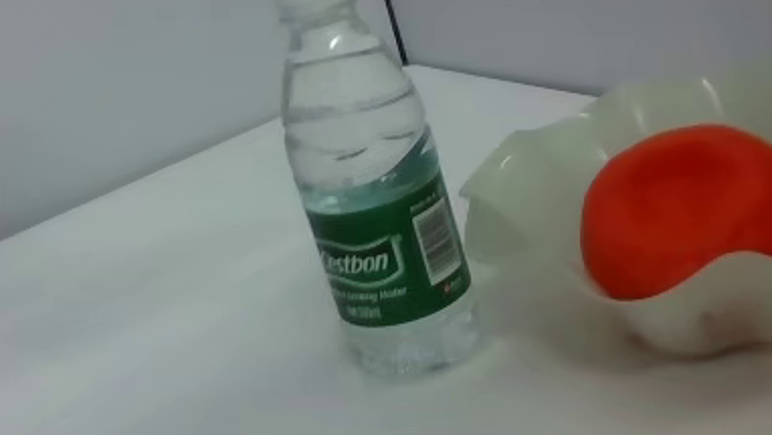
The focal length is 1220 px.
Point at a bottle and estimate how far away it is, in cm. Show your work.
Location: (358, 142)
Endpoints: (299, 187), (432, 145)
Size in the image = sqrt((432 - 299)^2 + (187 - 145)^2) = 139 px
Actual size: about 5.7 cm
Depth = focal length * actual size / size in the image = 1220 * 5.7 / 139 = 50.0 cm
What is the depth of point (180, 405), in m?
0.571
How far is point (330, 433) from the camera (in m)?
0.506
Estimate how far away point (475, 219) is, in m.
0.533
